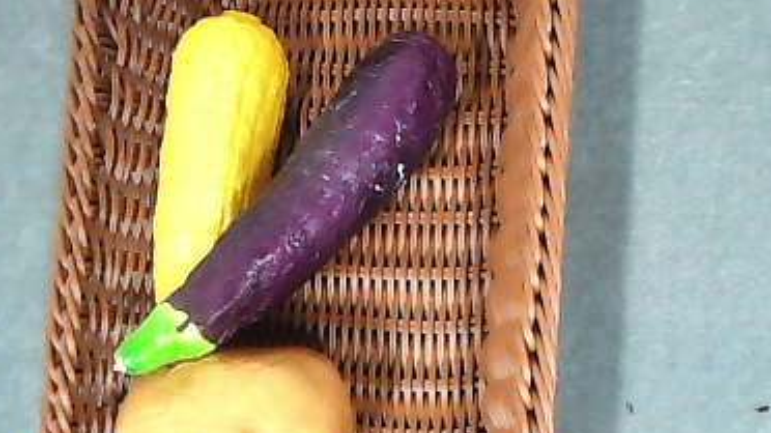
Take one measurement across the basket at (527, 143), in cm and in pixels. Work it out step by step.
Physical size ≈ 18.8 cm
Opposite edges: (61, 198), (562, 228)
Apparent size = √((562 − 61)² + (228 − 198)²) = 502 px
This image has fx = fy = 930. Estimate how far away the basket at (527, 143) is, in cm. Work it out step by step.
Depth = focal length × physical size ÷ apparent size = 930 × 18.8 ÷ 502 = 34.8 cm
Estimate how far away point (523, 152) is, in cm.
34.1
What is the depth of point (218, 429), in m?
0.33
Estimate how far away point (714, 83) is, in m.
0.39
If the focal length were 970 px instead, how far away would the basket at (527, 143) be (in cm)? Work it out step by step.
Depth = focal length × physical size ÷ apparent size = 970 × 18.8 ÷ 502 = 36.3 cm
